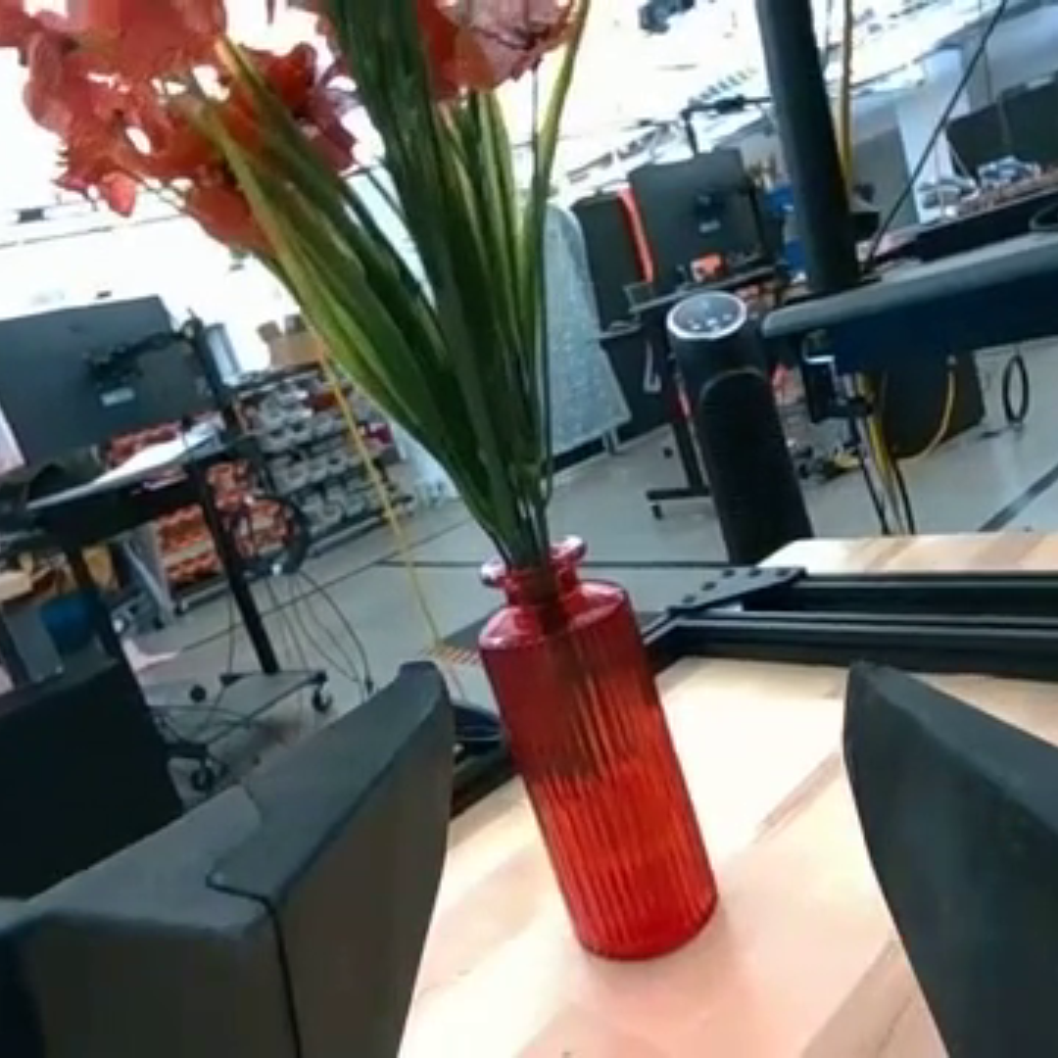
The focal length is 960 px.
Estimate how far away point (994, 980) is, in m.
0.08
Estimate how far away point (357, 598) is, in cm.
467.0
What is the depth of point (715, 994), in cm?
27.8
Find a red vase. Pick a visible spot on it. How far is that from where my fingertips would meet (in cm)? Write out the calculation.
Where the fingertips would meet: at (655, 704), depth ≈ 11.0 cm
Red vase: at (595, 771), depth ≈ 29.5 cm
Ahead = object depth - fingertip depth = 29.5 - 11.0 = 18.5 cm
Right of the fingertips ≈ -0.1 cm
Down from the fingertips ≈ 5.3 cm
Distance = √(ahead² + right² + down²) = √(18.5² + (-0.1)² + 5.3²) = 19.2 cm
